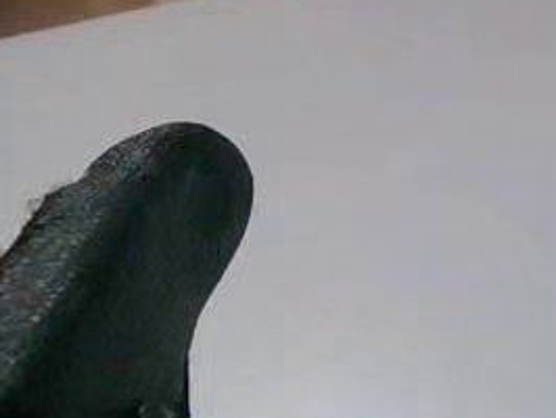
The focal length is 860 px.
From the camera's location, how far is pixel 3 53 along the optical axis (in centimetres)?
85.8

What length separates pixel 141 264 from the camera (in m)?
0.079

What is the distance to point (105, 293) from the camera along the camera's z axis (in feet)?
0.241

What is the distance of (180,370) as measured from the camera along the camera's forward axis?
93 mm

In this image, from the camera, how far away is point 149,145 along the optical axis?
9.0cm

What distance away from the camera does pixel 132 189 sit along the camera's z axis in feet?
0.264

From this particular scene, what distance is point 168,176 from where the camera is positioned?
0.085 meters

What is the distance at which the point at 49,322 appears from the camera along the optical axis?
0.225 ft
